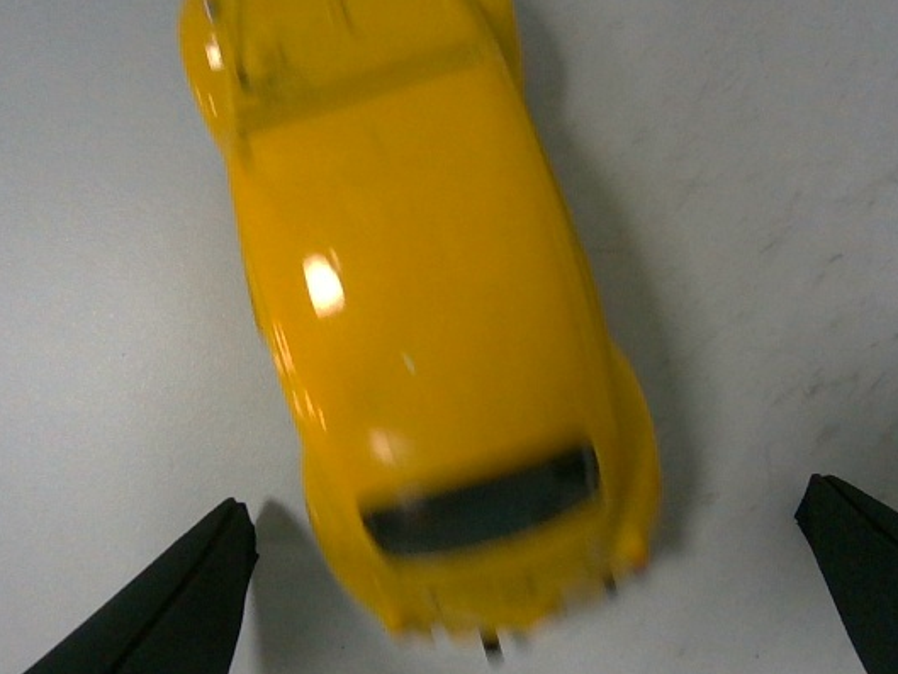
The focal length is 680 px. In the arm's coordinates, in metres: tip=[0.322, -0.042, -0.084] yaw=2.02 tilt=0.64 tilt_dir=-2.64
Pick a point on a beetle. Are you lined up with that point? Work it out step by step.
Beetle: pixel (428, 316)
Spot straight below the gripper: (498, 509)
Error right in the picture ≈ -0.009 m
Error up in the picture ≈ 0.023 m
Picture right, in the arm's axes = (cos(yaw), sin(yaw)) = (cos(2.02), sin(2.02)) = (-0.434, 0.901)
Picture up, in the arm's axes = (-sin(yaw), cos(yaw)) = (-0.901, -0.434)
Move = error right * picture right + error up * picture up = -0.009 * (-0.434, 0.901) + 0.023 * (-0.901, -0.434) = (-0.017, -0.018) m
New position = tip + move = (0.322, -0.042) + (-0.017, -0.018) = (0.305, -0.060) m
Distance to move = sqrt((-0.017)^2 + (-0.018)^2) = 0.025 m
Lined up (within 0.02 m)? 0.025 >= 0.02, so no
